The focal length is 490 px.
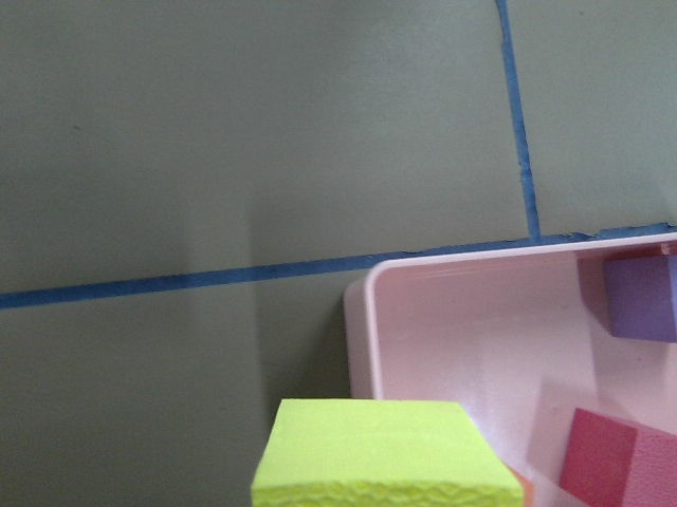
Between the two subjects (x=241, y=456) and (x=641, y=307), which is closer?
(x=241, y=456)

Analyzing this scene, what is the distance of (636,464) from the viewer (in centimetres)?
32.0

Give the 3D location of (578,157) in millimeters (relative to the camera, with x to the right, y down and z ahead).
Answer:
(195, -81, 402)

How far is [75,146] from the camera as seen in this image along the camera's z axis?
1.064ft

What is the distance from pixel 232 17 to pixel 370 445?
32.4 cm

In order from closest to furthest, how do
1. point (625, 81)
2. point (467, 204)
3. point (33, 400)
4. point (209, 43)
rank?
point (33, 400), point (209, 43), point (467, 204), point (625, 81)

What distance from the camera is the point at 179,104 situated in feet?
1.11

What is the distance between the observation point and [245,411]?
1.095 feet

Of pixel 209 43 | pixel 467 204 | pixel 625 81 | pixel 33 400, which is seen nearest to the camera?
pixel 33 400

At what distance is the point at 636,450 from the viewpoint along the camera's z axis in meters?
0.32

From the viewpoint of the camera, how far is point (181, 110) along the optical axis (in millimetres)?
340

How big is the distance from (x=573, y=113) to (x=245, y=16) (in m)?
0.27

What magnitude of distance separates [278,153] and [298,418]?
241 millimetres

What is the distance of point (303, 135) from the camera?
1.168 ft

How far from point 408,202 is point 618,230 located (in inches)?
7.17

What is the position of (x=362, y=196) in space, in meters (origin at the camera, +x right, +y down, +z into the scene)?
(0.017, -0.044, 0.362)

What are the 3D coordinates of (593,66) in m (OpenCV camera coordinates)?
(0.214, -0.160, 0.411)

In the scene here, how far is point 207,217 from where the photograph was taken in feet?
1.11

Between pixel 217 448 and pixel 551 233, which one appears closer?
pixel 217 448

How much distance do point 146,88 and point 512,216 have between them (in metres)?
0.28

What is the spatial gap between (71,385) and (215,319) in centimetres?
9.8

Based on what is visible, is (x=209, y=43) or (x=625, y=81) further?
(x=625, y=81)

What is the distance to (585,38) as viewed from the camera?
41.2 centimetres
